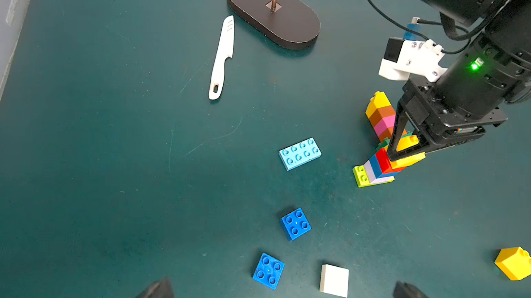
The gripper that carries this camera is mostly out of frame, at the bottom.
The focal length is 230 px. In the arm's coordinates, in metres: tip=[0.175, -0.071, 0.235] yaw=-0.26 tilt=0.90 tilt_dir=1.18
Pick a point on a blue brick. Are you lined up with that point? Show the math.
Blue brick: pixel (269, 270)
Spot straight below the gripper: (254, 282)
Error right in the picture: about 0.017 m
Error up in the picture: about 0.014 m
Picture right, in the arm's axes = (cos(yaw), sin(yaw)) = (cos(-0.26), sin(-0.26)) = (0.966, -0.257)
Picture up, in the arm's axes = (-sin(yaw), cos(yaw)) = (0.257, 0.966)
Move = error right * picture right + error up * picture up = 0.017 * (0.966, -0.257) + 0.014 * (0.257, 0.966) = (0.020, 0.009) m
New position = tip + move = (0.175, -0.071) + (0.020, 0.009) = (0.195, -0.062) m
Distance to move = sqrt(0.020^2 + 0.009^2) = 0.022 m
Lined up (within 0.02 m)? 0.022 >= 0.02, so no
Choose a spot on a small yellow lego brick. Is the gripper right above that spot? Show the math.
Small yellow lego brick: pixel (515, 262)
Spot straight below the gripper: (254, 282)
Error right in the picture: about 0.381 m
Error up in the picture: about 0.024 m
Picture right, in the arm's axes = (cos(yaw), sin(yaw)) = (cos(-0.26), sin(-0.26)) = (0.966, -0.257)
Picture up, in the arm's axes = (-sin(yaw), cos(yaw)) = (0.257, 0.966)
Move = error right * picture right + error up * picture up = 0.381 * (0.966, -0.257) + 0.024 * (0.257, 0.966) = (0.374, -0.075) m
New position = tip + move = (0.175, -0.071) + (0.374, -0.075) = (0.549, -0.146) m
Distance to move = sqrt(0.374^2 + (-0.075)^2) = 0.381 m
Lined up (within 0.02 m)? 0.381 >= 0.02, so no
